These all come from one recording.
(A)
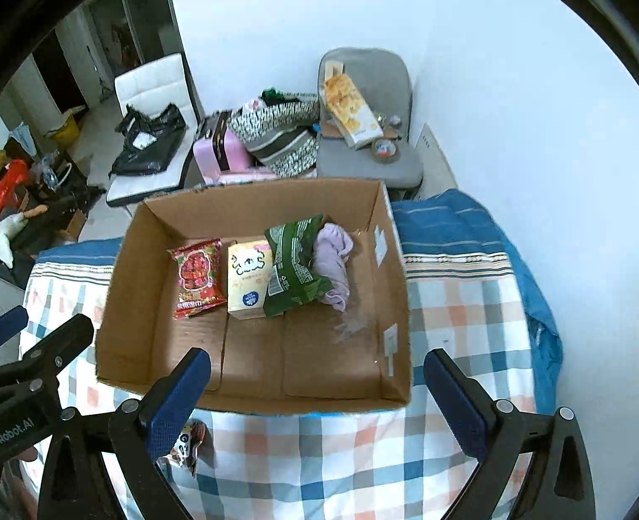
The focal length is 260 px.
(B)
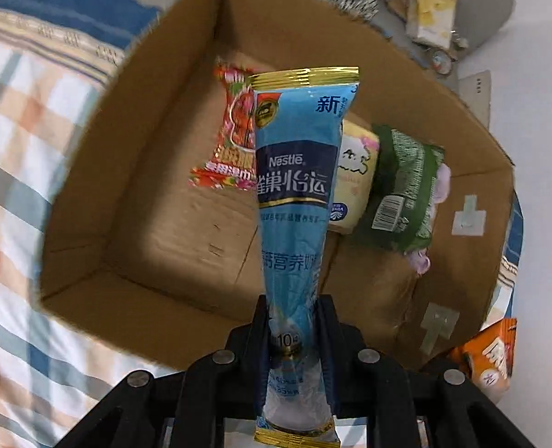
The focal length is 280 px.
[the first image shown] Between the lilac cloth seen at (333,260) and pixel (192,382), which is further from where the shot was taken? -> The lilac cloth seen at (333,260).
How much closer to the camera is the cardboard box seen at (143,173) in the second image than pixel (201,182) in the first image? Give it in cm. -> 81.6 centimetres.
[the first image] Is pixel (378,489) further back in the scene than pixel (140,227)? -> No.
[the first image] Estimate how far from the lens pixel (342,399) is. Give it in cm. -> Approximately 27.0 centimetres.
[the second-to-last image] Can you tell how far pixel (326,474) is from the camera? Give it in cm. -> Approximately 23.9 centimetres.
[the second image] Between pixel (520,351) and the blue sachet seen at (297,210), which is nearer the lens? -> The blue sachet seen at (297,210).
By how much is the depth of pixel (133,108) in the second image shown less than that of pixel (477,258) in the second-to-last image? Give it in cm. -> 19.3 centimetres.
